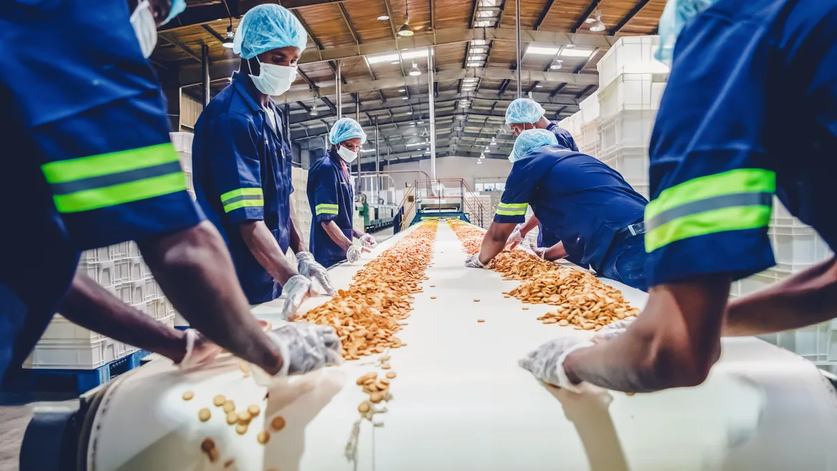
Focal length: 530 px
Which of these two is further from the camera: the factory worker located at (257,162), the hair net on head located at (531,142)?
=> hair net on head
How wide is the clear plastic glove located at (302,349), so I know how far to open the claw (centimetres)? Just the number.
=> 11
Tell me the distance from the viewpoint to the clear plastic glove located at (302,349). [centimetres] Just the number.
=> 114
